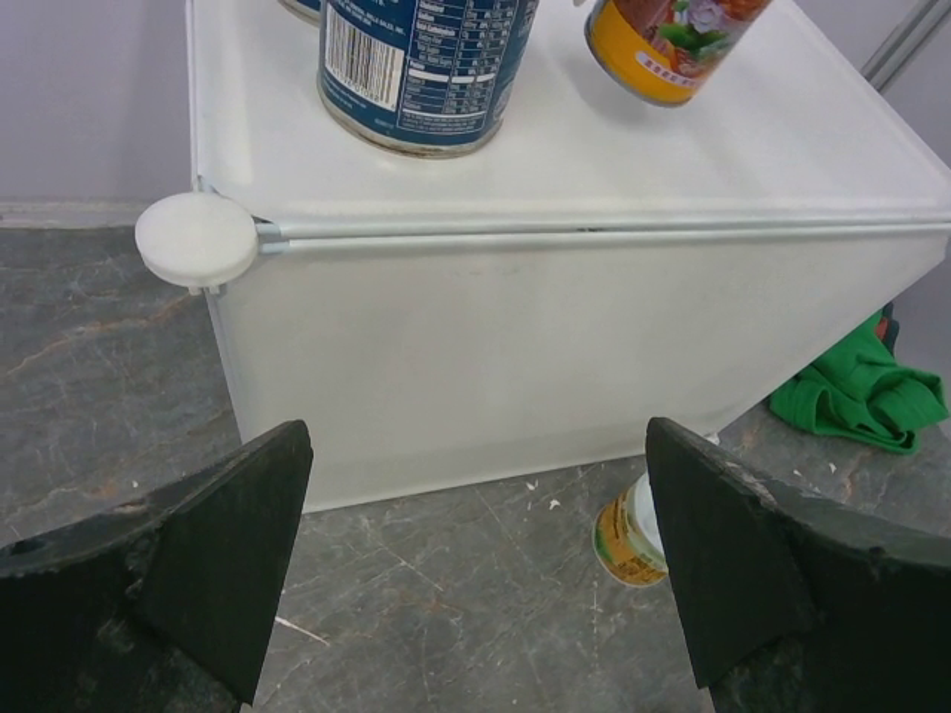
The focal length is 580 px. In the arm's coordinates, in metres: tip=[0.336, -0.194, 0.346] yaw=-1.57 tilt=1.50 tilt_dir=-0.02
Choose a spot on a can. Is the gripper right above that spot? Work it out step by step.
Can: pixel (418, 73)
Spot straight below the gripper: (373, 645)
Offset right in the image ≈ -0.025 m, after correcting for the viewing angle (in raw pixels, the point is right of the landing spot)
Offset up in the image ≈ 0.136 m
Image right, in the arm's axes = (cos(yaw), sin(yaw)) = (cos(-1.57), sin(-1.57)) = (0.001, -1.000)
Image up, in the arm's axes = (-sin(yaw), cos(yaw)) = (1.000, 0.001)
Move = offset right · image right + offset up · image up = -0.025 · (0.001, -1.000) + 0.136 · (1.000, 0.001) = (0.136, 0.025) m
Goal = tip + move = (0.336, -0.194) + (0.136, 0.025) = (0.472, -0.169) m
Distance to move = √(0.136² + 0.025²) = 0.138 m
Lined up (within 0.02 m)? 0.138 ≥ 0.02, so no
